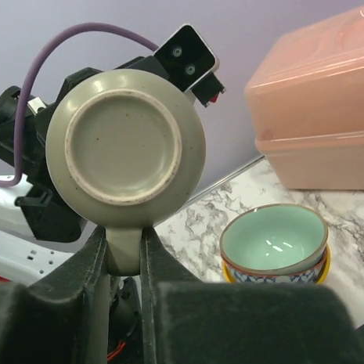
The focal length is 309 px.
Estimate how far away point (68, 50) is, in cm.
57.3
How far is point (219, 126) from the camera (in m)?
0.682
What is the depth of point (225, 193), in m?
0.641
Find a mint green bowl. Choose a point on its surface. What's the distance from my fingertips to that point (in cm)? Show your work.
Where the fingertips would meet: at (128, 230), depth ≈ 14.9 cm
Mint green bowl: at (271, 239), depth ≈ 38.6 cm
Ahead = object depth - fingertip depth = 38.6 - 14.9 = 23.7 cm
Right of the fingertips ≈ 17.2 cm
Down from the fingertips ≈ 4.3 cm
Straight-line distance = √(ahead² + right² + down²) = √(23.7² + 17.2² + 4.3²) = 29.6 cm
